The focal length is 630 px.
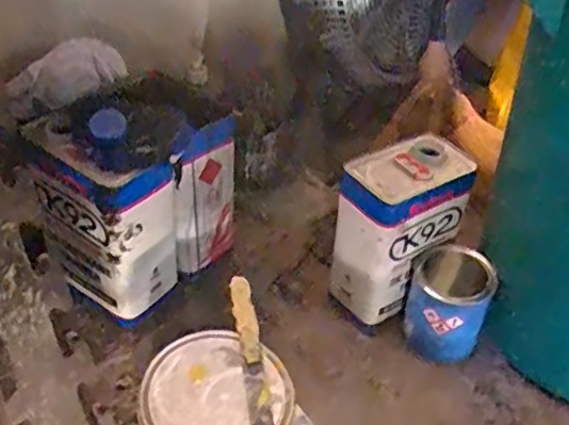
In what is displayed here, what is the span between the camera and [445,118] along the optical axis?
118.1 cm

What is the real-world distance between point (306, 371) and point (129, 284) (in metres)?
0.270

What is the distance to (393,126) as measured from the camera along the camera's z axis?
1.156 meters

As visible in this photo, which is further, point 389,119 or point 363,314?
point 389,119

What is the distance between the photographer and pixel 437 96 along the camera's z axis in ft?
3.797

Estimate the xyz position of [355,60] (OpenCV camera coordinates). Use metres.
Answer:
(0.119, -0.256, 1.061)

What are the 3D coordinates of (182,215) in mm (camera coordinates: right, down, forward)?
(-132, 4, 821)

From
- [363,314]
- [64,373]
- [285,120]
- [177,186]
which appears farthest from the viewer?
[285,120]

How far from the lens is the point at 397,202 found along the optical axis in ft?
2.579

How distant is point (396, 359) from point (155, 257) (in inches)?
14.38

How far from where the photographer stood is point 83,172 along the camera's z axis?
0.711m

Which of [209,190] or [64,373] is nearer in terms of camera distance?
[64,373]

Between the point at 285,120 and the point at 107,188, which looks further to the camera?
the point at 285,120

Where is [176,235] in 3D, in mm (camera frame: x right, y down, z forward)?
(-141, 31, 822)

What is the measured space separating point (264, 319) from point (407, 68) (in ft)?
1.784

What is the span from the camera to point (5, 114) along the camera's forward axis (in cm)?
71.1

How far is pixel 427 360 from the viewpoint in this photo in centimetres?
86.1

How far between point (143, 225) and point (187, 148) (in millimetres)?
106

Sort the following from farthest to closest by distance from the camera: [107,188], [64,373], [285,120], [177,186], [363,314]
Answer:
[285,120], [363,314], [177,186], [107,188], [64,373]

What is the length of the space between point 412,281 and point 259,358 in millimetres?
300

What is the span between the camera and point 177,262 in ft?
2.810

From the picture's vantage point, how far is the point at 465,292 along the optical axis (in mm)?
855

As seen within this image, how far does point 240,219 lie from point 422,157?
29.5 centimetres
